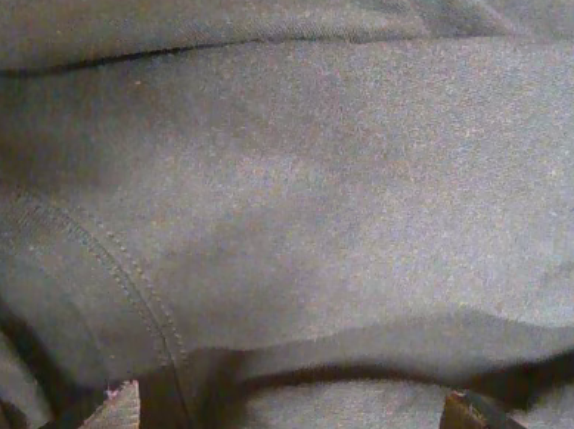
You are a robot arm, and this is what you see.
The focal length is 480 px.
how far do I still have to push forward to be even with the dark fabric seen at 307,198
78 mm or so.
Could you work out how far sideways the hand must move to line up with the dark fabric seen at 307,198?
Roughly 5 mm to the right.
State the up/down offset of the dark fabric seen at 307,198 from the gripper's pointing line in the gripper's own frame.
Jog 14 mm up.
